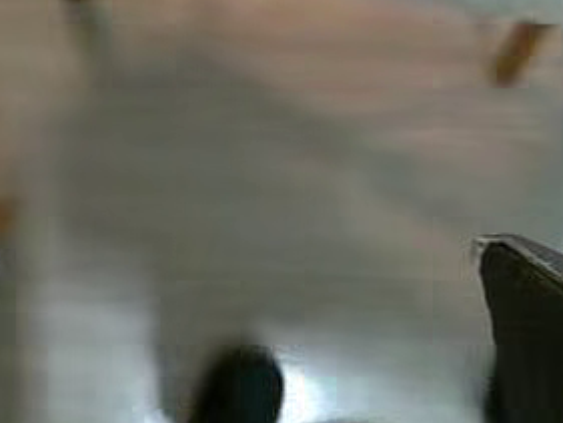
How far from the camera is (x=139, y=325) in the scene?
0.622 meters

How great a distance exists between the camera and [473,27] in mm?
667

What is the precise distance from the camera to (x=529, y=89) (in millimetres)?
676

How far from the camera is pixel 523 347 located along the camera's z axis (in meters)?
0.102

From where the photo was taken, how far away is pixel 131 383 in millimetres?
619

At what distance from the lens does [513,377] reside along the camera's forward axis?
0.105 meters

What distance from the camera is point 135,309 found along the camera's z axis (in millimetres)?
622
